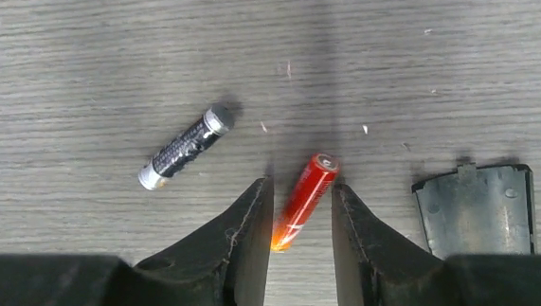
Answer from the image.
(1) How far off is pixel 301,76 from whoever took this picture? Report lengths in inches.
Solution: Depth: 5.1 inches.
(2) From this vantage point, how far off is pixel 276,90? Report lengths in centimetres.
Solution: Looks like 13.5 centimetres.
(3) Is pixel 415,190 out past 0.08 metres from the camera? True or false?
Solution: True
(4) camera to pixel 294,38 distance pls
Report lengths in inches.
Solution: That's 4.9 inches.
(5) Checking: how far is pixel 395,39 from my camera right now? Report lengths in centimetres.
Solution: Roughly 11.9 centimetres from the viewpoint.
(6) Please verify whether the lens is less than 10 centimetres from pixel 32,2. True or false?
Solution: False
